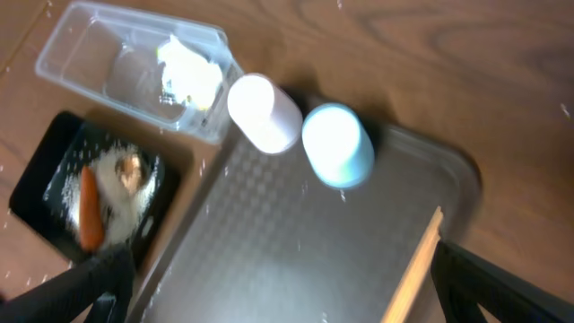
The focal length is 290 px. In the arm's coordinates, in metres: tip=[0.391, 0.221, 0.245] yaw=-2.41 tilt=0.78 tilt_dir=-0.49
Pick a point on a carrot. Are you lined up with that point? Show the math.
Carrot: at (91, 219)
Going straight down, the gripper lands at: (357, 253)
Offset right in the picture ≈ -0.379 m
Offset up in the picture ≈ 0.042 m
Picture right, in the arm's axes = (cos(yaw), sin(yaw)) = (cos(-2.41), sin(-2.41)) = (-0.744, -0.668)
Picture up, in the arm's axes = (-sin(yaw), cos(yaw)) = (0.668, -0.744)
Move = offset right * picture right + offset up * picture up = -0.379 * (-0.744, -0.668) + 0.042 * (0.668, -0.744) = (0.310, 0.222) m
Goal = tip + move = (0.391, 0.221) + (0.310, 0.222) = (0.701, 0.443) m
Distance to move = sqrt(0.310^2 + 0.222^2) = 0.381 m
Lined up (within 0.02 m)? 0.381 >= 0.02, so no
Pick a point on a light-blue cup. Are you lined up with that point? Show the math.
Light-blue cup: at (337, 144)
Going straight down, the gripper lands at: (357, 253)
Offset right in the picture ≈ -0.005 m
Offset up in the picture ≈ 0.100 m
Picture right, in the arm's axes = (cos(yaw), sin(yaw)) = (cos(-2.41), sin(-2.41)) = (-0.744, -0.668)
Picture up, in the arm's axes = (-sin(yaw), cos(yaw)) = (0.668, -0.744)
Move = offset right * picture right + offset up * picture up = -0.005 * (-0.744, -0.668) + 0.100 * (0.668, -0.744) = (0.071, -0.071) m
Goal = tip + move = (0.391, 0.221) + (0.071, -0.071) = (0.462, 0.150) m
Distance to move = sqrt(0.071^2 + (-0.071)^2) = 0.100 m
Lined up (within 0.02 m)? 0.100 >= 0.02, so no
